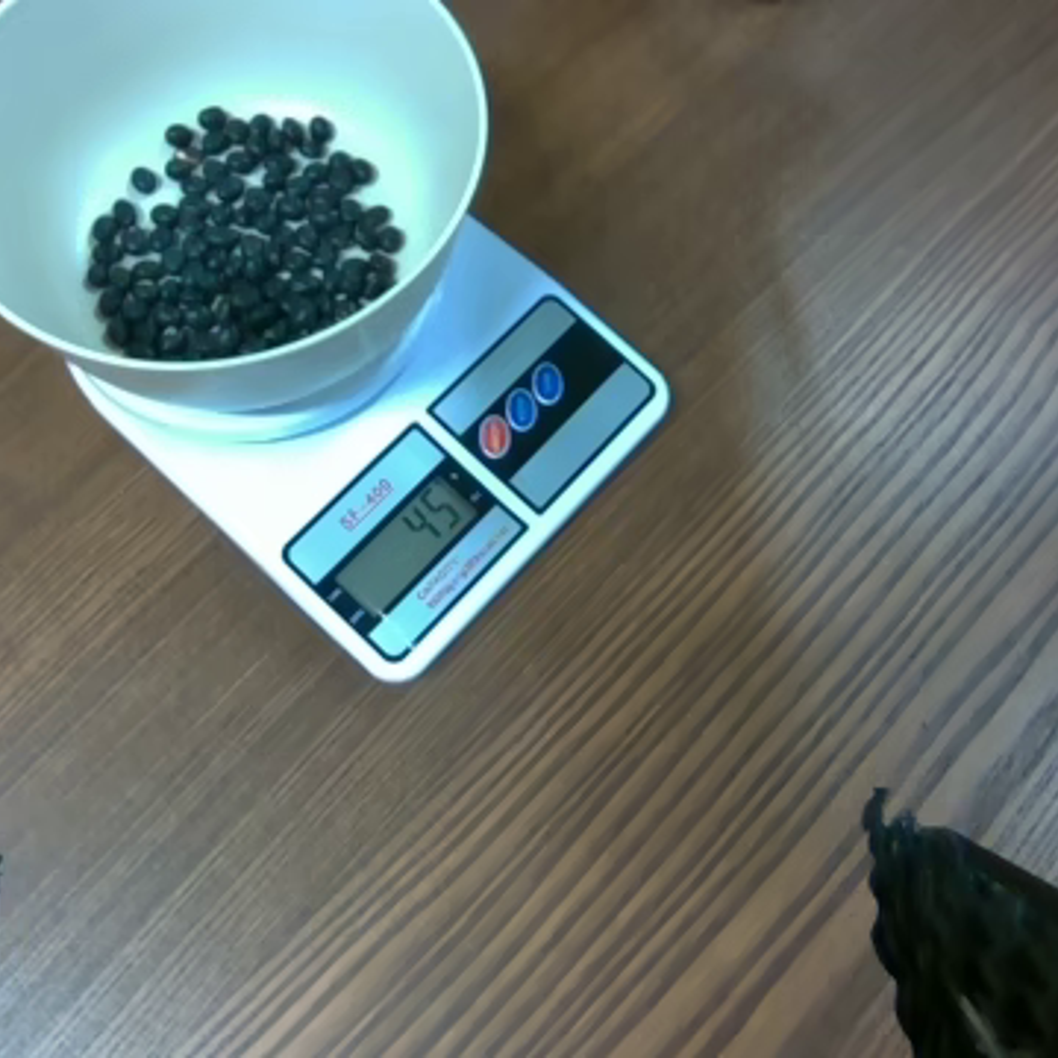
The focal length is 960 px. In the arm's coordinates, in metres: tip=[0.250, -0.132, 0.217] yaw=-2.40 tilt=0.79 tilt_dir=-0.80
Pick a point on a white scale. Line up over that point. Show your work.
White scale: pixel (389, 489)
Spot straight below the gripper: (471, 865)
Gap right in the picture ≈ -0.029 m
Gap up in the picture ≈ 0.124 m
Picture right, in the arm's axes = (cos(yaw), sin(yaw)) = (cos(-2.40), sin(-2.40)) = (-0.737, -0.675)
Picture up, in the arm's axes = (-sin(yaw), cos(yaw)) = (0.675, -0.737)
Move = gap right · picture right + gap up · picture up = -0.029 · (-0.737, -0.675) + 0.124 · (0.675, -0.737) = (0.105, -0.072) m
Target = tip + move = (0.250, -0.132) + (0.105, -0.072) = (0.355, -0.204) m
Length of the move = √(0.105² + (-0.072)²) = 0.127 m
Lined up to begin with (within 0.02 m)? 0.127 ≥ 0.02, so no
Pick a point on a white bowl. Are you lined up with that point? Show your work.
White bowl: pixel (77, 74)
Spot straight below the gripper: (471, 865)
Gap right in the picture ≈ -0.134 m
Gap up in the picture ≈ 0.254 m
Picture right, in the arm's axes = (cos(yaw), sin(yaw)) = (cos(-2.40), sin(-2.40)) = (-0.737, -0.675)
Picture up, in the arm's axes = (-sin(yaw), cos(yaw)) = (0.675, -0.737)
Move = gap right · picture right + gap up · picture up = -0.134 · (-0.737, -0.675) + 0.254 · (0.675, -0.737) = (0.270, -0.097) m
Target = tip + move = (0.250, -0.132) + (0.270, -0.097) = (0.520, -0.229) m
Length of the move = √(0.270² + (-0.097)²) = 0.287 m
Lined up (within 0.02 m)? 0.287 ≥ 0.02, so no
